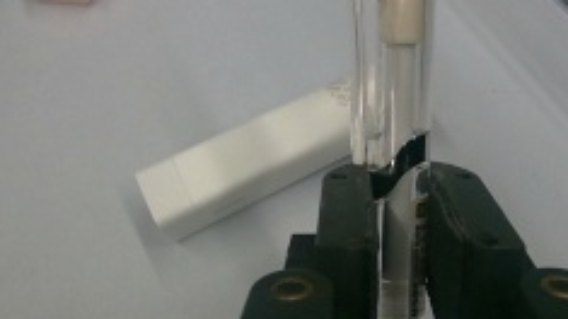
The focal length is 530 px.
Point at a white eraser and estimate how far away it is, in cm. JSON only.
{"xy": [245, 170], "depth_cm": 15.5}
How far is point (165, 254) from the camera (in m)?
0.164
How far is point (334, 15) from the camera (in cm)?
20.4
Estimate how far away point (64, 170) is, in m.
0.174
